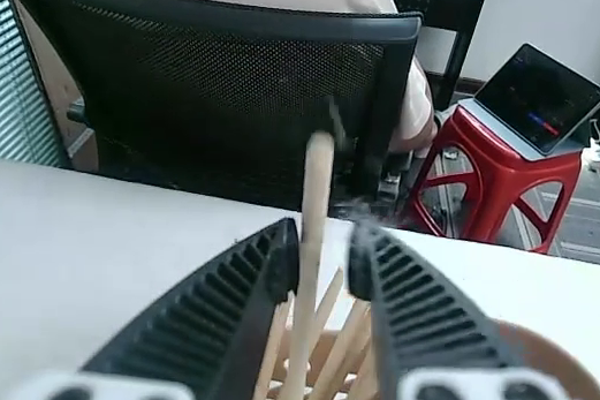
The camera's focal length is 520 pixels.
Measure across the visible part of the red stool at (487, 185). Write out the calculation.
Actual size ≈ 39.6 cm
Endpoints: (424, 161), (562, 215)
Size in the image = √((562 - 424)² + (215 - 161)²) = 148 px
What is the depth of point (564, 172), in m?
1.304
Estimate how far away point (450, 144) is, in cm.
136.7
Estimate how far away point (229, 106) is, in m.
0.621
